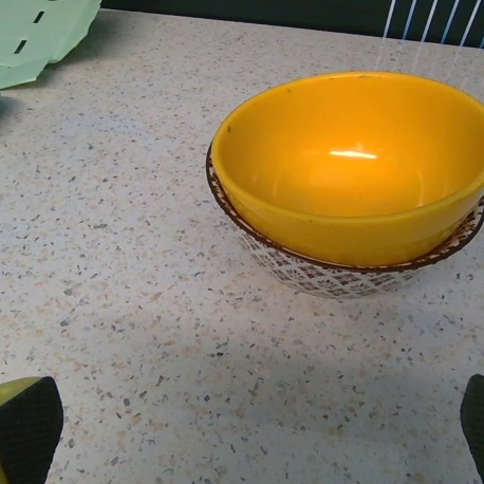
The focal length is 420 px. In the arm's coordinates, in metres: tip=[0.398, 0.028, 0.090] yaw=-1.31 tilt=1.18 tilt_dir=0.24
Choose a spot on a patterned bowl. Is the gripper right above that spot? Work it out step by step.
Patterned bowl: pixel (338, 275)
Where the gripper would land: (250, 479)
Offset right in the picture: about 0.029 m
Offset up in the picture: about 0.053 m
Picture right, in the arm's axes = (cos(yaw), sin(yaw)) = (cos(-1.31), sin(-1.31)) = (0.258, -0.966)
Picture up, in the arm's axes = (-sin(yaw), cos(yaw)) = (0.966, 0.258)
Move = offset right * picture right + offset up * picture up = 0.029 * (0.258, -0.966) + 0.053 * (0.966, 0.258) = (0.059, -0.014) m
Goal = tip + move = (0.398, 0.028) + (0.059, -0.014) = (0.457, 0.014) m
Length of the move = sqrt(0.059^2 + (-0.014)^2) = 0.061 m
Lined up (within 0.02 m)? 0.061 >= 0.02, so no
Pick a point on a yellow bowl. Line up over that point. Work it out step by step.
Yellow bowl: pixel (359, 161)
Where the gripper would land: (250, 479)
Offset right in the picture: about 0.051 m
Offset up in the picture: about 0.130 m
Picture right, in the arm's axes = (cos(yaw), sin(yaw)) = (cos(-1.31), sin(-1.31)) = (0.258, -0.966)
Picture up, in the arm's axes = (-sin(yaw), cos(yaw)) = (0.966, 0.258)
Move = offset right * picture right + offset up * picture up = 0.051 * (0.258, -0.966) + 0.130 * (0.966, 0.258) = (0.139, -0.016) m
Goal = tip + move = (0.398, 0.028) + (0.139, -0.016) = (0.537, 0.012) m
Length of the move = sqrt(0.139^2 + (-0.016)^2) = 0.140 m
Lined up already (within 0.02 m)? 0.140 >= 0.02, so no
